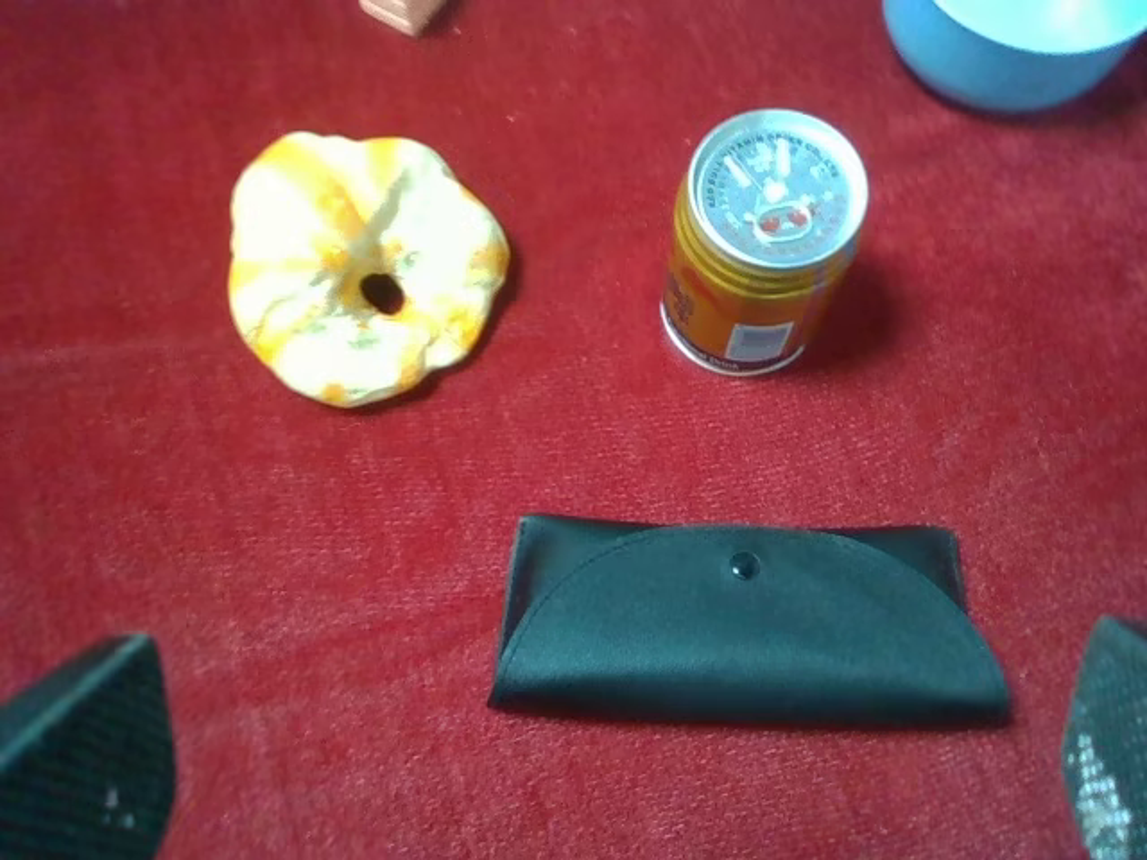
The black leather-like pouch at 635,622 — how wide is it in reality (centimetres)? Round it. I'd put it at 7 centimetres.
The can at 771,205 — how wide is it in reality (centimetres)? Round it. I'd put it at 6 centimetres.
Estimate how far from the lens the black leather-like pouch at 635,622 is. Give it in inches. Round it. Approximately 14 inches.
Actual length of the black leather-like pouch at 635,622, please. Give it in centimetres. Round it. I'd put the black leather-like pouch at 635,622 at 16 centimetres.
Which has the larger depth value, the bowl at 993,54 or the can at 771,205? The more distant is the bowl.
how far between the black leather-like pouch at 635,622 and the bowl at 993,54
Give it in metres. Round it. Roughly 0.26 metres.
